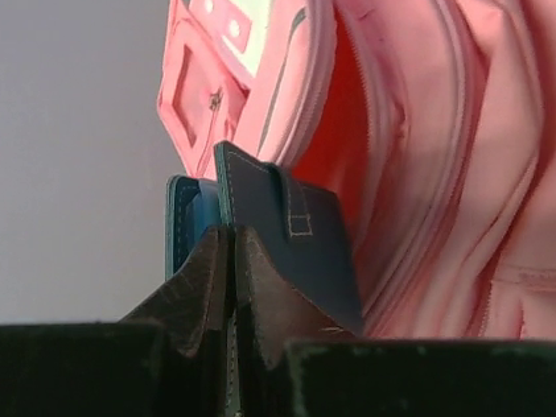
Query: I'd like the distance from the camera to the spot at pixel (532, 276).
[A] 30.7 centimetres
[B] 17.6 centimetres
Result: B
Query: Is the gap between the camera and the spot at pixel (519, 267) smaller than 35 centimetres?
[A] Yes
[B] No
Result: A
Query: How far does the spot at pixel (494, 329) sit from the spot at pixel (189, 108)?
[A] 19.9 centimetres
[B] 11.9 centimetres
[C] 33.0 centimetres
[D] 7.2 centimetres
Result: C
